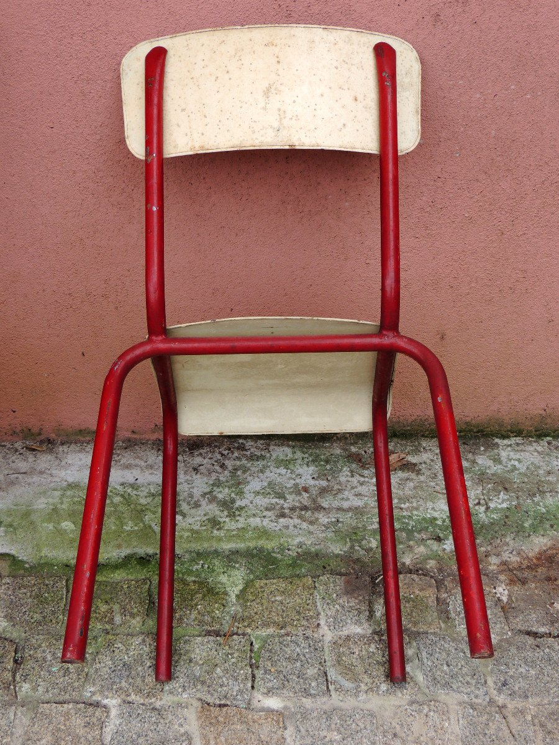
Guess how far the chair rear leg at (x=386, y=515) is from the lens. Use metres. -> 1.179 m
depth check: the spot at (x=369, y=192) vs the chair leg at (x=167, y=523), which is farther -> the spot at (x=369, y=192)
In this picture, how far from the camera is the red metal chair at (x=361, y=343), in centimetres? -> 105.0 cm
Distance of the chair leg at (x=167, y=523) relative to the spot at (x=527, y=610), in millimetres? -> 466 mm
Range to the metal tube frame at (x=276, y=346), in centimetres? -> 104.7 cm
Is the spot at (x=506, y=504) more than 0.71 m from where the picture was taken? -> yes
